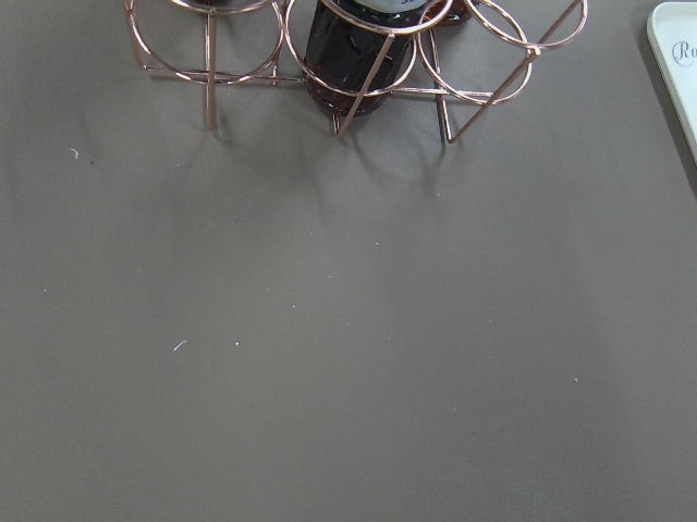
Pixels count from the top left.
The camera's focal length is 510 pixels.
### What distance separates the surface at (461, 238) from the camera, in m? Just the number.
0.38

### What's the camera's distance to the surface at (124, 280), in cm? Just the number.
31

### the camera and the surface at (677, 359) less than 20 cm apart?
No.

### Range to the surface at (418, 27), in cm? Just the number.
27

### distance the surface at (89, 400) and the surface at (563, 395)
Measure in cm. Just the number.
31

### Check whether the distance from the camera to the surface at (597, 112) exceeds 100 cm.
No.

